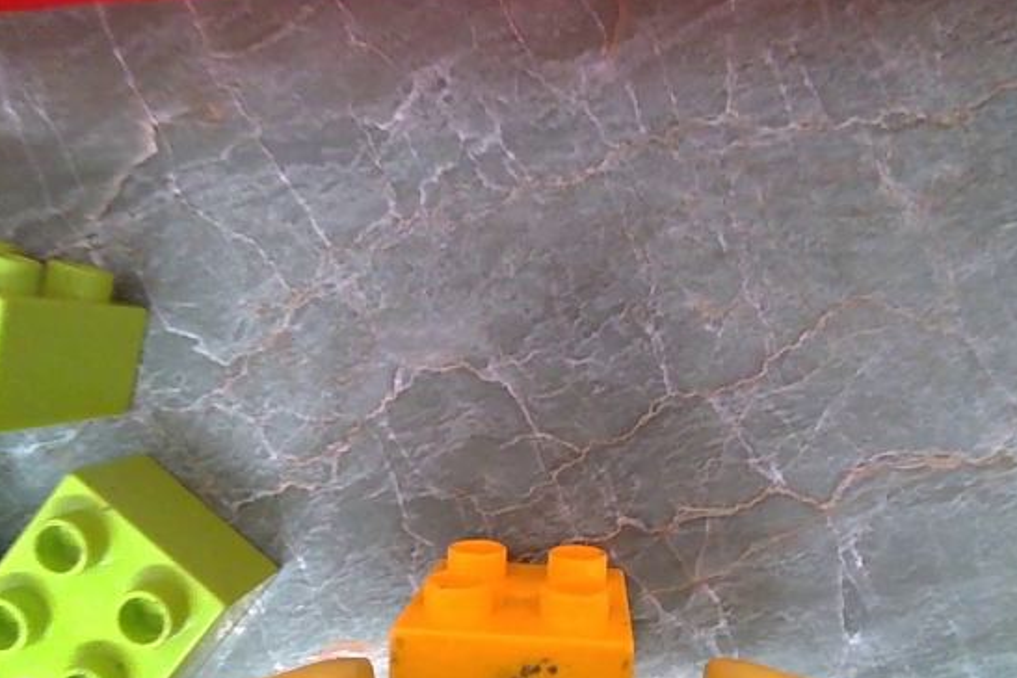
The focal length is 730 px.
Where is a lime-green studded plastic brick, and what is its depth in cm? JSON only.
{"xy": [36, 344], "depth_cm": 10.0}
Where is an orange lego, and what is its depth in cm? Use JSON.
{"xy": [512, 654], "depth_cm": 9.4}
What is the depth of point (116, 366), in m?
0.119
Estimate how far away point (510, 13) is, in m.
0.114
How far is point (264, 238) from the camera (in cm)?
12.1
